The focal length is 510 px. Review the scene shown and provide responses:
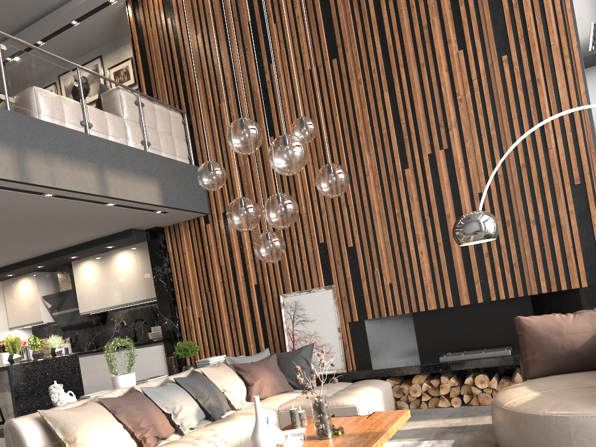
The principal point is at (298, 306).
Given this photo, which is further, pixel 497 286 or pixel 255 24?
pixel 255 24

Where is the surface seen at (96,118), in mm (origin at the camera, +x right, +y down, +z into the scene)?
(-2043, -1904, 5160)

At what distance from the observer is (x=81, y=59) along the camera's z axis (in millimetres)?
8040

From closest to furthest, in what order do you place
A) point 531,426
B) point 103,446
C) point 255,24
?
point 531,426 < point 103,446 < point 255,24

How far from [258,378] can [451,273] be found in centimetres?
229

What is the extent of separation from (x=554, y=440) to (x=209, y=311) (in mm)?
4585

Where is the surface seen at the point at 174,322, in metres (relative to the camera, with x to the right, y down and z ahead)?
(-1.65, 0.21, 6.82)

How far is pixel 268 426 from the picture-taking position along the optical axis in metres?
3.07

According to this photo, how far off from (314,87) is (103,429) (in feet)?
14.2

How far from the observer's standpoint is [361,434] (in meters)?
3.32

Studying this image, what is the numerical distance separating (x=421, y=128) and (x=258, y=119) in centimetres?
201

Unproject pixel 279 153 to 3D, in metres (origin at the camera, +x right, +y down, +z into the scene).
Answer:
(-0.11, -0.87, 2.91)

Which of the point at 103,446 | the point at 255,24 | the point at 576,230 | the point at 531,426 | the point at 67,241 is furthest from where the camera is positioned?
the point at 67,241

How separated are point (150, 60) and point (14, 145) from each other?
130 inches

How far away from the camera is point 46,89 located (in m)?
4.67

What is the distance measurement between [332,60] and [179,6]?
234 centimetres

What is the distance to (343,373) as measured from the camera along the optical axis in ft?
18.7

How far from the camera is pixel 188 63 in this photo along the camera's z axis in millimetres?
6529

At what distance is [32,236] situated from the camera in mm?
6189

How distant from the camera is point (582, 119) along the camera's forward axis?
15.4 ft

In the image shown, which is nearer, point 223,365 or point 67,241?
point 223,365

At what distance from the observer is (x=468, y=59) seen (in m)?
5.08
